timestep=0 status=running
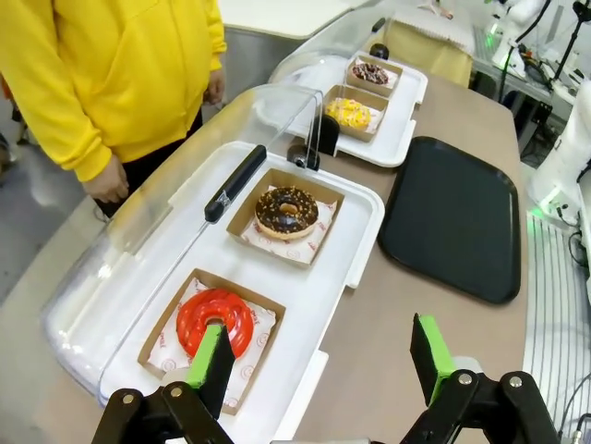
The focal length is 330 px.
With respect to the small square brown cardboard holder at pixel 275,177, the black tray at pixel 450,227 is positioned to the right in the frame.
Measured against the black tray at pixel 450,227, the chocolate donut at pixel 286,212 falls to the left in the image.
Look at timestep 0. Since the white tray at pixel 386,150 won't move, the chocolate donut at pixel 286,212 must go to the right in the image to meet it.
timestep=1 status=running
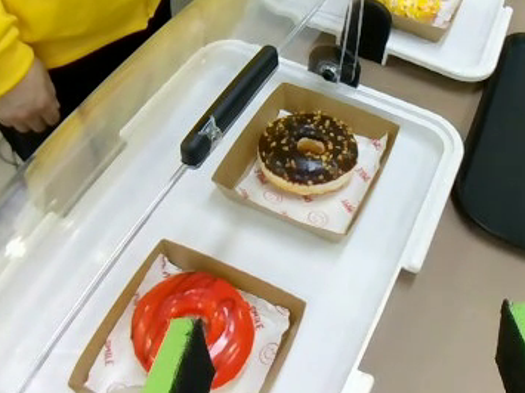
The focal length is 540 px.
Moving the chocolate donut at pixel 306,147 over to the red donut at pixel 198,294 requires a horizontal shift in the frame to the left.
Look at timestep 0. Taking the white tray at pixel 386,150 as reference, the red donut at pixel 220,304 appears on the left side in the photo.
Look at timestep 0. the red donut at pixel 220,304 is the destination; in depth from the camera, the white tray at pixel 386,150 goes closer
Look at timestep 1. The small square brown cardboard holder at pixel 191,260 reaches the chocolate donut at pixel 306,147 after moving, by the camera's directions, 3.6 inches right, 3.7 inches up and 3.3 inches forward.
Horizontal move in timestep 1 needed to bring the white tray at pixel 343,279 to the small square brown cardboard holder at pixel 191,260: left.
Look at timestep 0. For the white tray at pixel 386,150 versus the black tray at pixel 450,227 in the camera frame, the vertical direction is up.
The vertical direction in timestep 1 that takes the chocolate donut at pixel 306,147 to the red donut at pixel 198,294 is down.
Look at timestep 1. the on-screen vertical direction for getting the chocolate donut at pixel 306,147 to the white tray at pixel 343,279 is down
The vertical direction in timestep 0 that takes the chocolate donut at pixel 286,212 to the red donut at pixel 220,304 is down.
